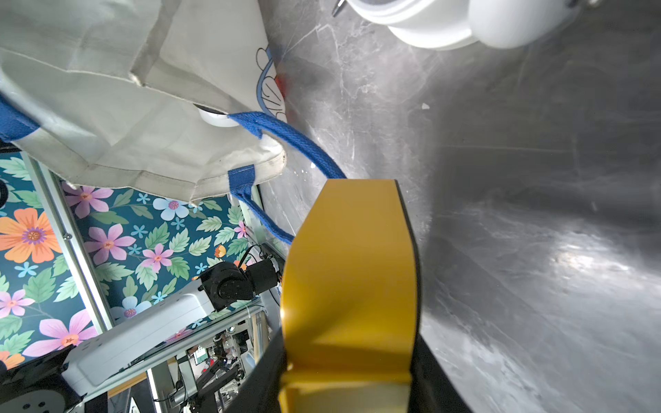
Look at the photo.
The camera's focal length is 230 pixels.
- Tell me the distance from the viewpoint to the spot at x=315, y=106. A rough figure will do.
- 11 in.
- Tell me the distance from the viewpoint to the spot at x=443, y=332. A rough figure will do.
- 8 in.
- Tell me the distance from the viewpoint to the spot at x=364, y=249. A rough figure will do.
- 3 in.
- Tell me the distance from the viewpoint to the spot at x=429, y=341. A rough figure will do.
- 8 in.
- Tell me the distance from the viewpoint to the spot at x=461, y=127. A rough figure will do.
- 6 in.
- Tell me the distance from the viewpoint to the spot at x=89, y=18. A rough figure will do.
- 7 in.
